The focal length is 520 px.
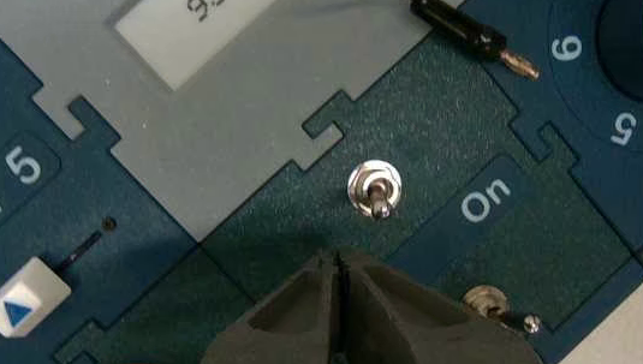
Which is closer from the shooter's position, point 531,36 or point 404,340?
point 404,340

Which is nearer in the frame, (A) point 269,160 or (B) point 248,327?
(B) point 248,327

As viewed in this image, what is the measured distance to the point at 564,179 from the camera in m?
0.167

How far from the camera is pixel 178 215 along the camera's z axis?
0.490 ft

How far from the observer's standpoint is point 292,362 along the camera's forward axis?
76 millimetres

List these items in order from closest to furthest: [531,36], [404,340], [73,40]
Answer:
[404,340] → [73,40] → [531,36]

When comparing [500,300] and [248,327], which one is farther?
[500,300]

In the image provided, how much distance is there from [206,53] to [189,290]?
0.226 ft

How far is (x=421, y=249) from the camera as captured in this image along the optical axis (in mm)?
162

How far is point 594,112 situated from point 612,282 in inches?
2.21

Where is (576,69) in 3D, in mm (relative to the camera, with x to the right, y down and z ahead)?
(79, -35, 164)

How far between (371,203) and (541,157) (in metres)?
0.056

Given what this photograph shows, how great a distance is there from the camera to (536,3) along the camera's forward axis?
6.30 inches

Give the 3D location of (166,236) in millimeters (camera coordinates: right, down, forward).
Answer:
(-45, 16, 149)

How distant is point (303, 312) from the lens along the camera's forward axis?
9.5cm

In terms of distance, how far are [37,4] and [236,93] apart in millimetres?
59

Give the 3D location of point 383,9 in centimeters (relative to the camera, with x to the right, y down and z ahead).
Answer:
(1.8, -5.1, 15.3)

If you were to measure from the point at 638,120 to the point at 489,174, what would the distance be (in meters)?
0.052

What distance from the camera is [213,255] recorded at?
152 millimetres

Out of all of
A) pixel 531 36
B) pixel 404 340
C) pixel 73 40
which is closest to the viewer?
pixel 404 340

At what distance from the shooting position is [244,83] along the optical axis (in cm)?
14.9

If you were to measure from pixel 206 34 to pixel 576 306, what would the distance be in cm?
14.4

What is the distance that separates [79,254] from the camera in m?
0.145
